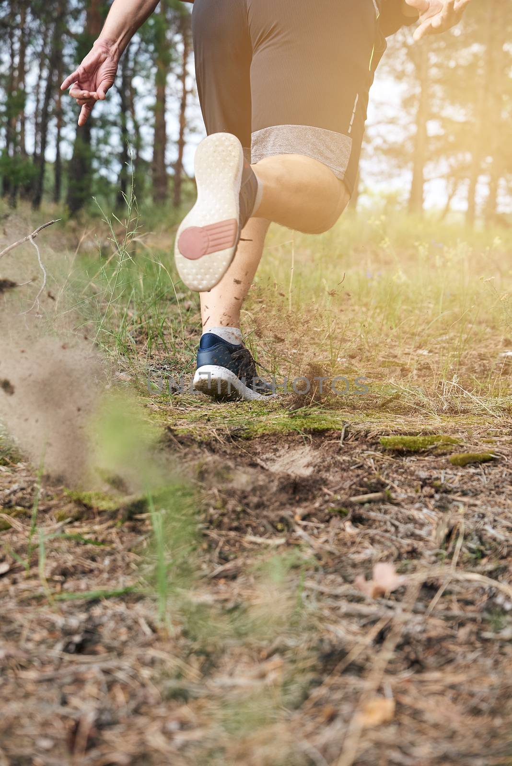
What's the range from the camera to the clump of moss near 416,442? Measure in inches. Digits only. 49.3
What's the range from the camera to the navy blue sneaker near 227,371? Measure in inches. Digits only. 58.2
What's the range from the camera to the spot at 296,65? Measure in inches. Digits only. 54.6
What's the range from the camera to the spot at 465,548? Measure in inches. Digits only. 39.3
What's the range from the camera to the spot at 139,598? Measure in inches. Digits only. 36.3
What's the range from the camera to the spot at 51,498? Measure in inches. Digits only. 43.3
